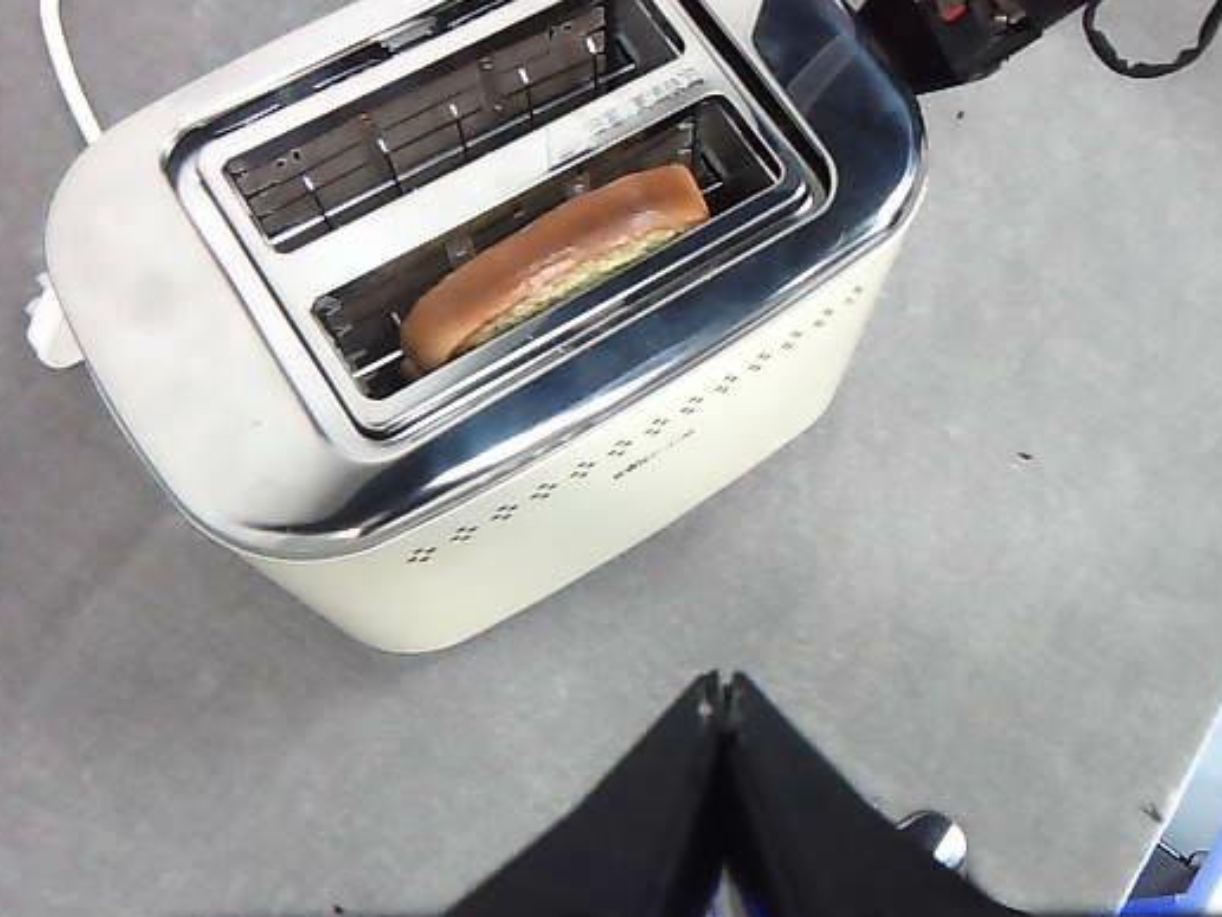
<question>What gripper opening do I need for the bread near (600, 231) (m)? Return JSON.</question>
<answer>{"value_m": 0.022}</answer>
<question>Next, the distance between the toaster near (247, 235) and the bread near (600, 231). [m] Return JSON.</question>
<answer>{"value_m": 0.099}</answer>
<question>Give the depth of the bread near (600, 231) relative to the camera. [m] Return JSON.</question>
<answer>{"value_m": 0.303}</answer>
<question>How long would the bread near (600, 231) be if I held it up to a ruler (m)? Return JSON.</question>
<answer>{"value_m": 0.098}</answer>
